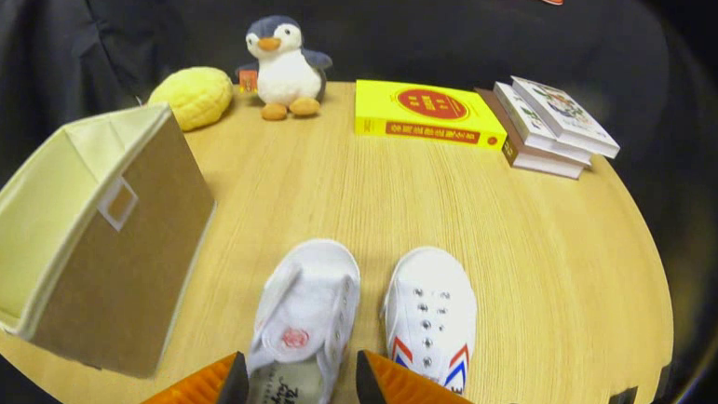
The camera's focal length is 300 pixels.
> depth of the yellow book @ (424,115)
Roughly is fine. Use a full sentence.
The yellow book @ (424,115) sits 476mm from the camera.
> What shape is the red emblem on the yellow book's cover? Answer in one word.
Oval
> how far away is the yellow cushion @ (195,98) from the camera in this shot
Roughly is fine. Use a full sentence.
The distance between the lens and the yellow cushion @ (195,98) is 444mm.
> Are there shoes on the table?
Yes, there are two white shoes on the table.
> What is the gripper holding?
The gripper does not appear to be holding anything.
